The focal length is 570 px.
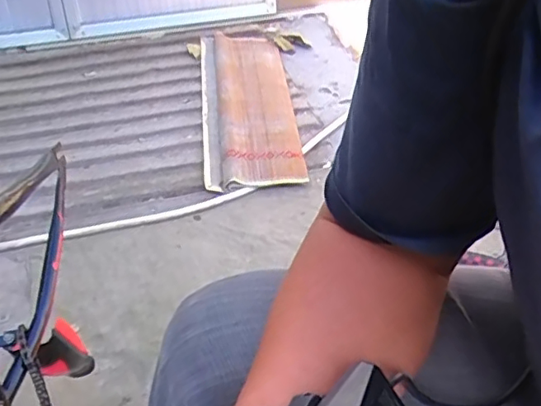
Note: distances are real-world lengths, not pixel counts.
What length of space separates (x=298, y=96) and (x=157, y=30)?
48.2 cm

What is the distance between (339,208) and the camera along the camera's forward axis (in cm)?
34.8

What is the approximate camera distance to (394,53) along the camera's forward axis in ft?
0.83

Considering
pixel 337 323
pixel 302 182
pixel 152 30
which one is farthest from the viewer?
pixel 152 30

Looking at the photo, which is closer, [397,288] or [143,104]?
[397,288]

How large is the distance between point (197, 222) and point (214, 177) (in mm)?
169

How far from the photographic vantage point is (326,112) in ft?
5.74

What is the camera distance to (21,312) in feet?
4.07

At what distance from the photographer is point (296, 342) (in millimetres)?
308

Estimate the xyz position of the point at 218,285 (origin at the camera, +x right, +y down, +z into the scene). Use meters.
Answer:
(-0.038, 0.059, 0.412)

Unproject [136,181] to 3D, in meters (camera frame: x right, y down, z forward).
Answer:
(-0.369, -0.058, 1.582)

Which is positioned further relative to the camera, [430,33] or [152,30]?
[152,30]

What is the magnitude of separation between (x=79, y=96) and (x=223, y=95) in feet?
1.38

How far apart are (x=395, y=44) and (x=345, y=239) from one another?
0.13 metres

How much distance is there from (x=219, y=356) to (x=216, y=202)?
3.778 feet

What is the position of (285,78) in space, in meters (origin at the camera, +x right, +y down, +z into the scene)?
(0.047, -0.383, 1.774)

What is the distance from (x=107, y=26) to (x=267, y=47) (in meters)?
0.49

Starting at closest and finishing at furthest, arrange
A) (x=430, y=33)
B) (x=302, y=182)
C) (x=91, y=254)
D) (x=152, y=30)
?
1. (x=430, y=33)
2. (x=91, y=254)
3. (x=302, y=182)
4. (x=152, y=30)

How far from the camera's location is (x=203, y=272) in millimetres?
1328

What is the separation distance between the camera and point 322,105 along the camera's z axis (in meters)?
1.76

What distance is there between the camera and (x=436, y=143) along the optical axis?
0.863 ft

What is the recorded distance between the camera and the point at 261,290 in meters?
0.40

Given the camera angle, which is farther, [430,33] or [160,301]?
[160,301]
